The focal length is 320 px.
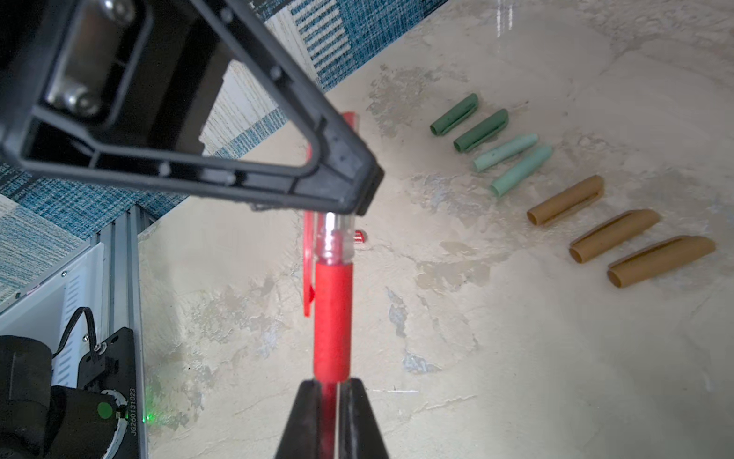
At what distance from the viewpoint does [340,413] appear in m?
0.087

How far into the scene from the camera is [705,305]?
0.731 ft

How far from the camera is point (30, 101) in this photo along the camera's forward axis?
0.192 feet

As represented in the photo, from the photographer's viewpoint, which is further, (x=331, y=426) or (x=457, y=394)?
(x=457, y=394)

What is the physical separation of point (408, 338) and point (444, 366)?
3.1 cm

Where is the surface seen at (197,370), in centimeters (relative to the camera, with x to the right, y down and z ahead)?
(-17.0, 13.1, 30.0)

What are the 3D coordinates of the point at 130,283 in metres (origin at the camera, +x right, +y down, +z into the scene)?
(-0.320, 0.068, 0.393)

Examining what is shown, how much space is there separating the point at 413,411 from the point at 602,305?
14.6cm

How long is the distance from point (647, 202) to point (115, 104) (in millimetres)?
329

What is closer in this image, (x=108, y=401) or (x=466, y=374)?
(x=466, y=374)

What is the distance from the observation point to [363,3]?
0.488 meters

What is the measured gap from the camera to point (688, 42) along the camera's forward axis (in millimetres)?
324

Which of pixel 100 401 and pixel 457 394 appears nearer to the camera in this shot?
pixel 457 394

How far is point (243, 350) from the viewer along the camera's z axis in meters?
0.296

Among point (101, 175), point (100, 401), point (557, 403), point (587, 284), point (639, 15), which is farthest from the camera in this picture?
point (639, 15)

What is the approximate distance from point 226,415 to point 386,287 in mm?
177

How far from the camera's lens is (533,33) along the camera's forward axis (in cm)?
39.3

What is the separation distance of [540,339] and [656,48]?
0.959ft

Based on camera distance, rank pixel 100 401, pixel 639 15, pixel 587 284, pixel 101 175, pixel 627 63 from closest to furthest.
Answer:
pixel 101 175 → pixel 587 284 → pixel 100 401 → pixel 627 63 → pixel 639 15

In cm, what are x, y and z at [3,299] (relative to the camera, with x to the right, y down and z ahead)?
(-60.2, 10.9, 45.6)

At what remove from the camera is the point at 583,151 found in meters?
0.298

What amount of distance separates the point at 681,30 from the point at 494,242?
27.1 centimetres

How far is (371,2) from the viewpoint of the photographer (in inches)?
19.43
